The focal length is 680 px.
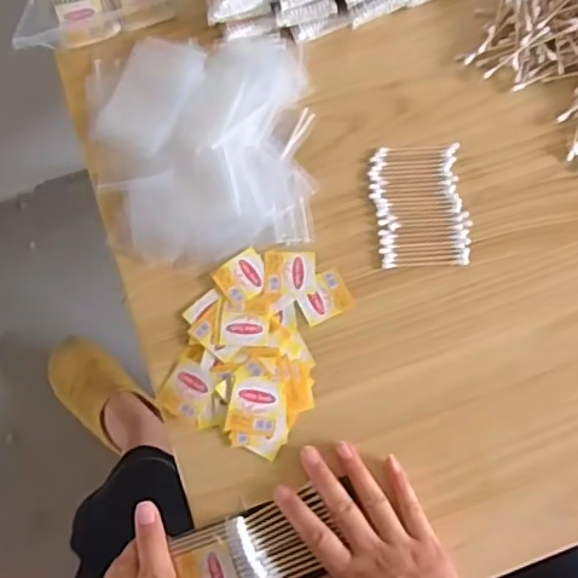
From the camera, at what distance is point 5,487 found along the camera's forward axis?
1.005 meters

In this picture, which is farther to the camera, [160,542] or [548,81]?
[548,81]

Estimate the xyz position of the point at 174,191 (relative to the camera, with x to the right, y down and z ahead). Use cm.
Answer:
(-9.7, -8.3, 59.0)

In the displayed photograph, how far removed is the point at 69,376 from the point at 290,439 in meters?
0.568

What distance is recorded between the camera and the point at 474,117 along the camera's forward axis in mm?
620

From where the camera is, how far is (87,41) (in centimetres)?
65.2

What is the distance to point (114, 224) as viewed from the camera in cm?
58.9

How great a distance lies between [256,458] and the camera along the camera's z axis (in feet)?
1.695

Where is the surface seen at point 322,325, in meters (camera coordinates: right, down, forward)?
(0.027, 0.031, 0.557)

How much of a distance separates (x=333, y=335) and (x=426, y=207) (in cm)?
13.8

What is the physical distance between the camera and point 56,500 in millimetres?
999

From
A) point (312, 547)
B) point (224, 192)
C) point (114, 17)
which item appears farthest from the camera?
point (114, 17)

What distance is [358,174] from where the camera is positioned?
0.601m

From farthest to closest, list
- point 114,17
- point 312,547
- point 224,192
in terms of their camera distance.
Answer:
point 114,17, point 224,192, point 312,547

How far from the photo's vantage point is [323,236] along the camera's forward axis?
581 millimetres

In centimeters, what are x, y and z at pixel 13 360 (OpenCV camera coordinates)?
(-42.4, 11.2, 106.0)

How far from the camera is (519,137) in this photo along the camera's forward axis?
0.613 meters

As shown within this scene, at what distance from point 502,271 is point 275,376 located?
8.05 inches

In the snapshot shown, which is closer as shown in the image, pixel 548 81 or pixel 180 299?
pixel 180 299

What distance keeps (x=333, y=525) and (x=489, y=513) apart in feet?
0.402

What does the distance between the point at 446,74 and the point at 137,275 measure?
0.336 m

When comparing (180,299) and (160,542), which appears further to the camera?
(180,299)

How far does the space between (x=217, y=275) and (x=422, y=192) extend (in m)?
0.190
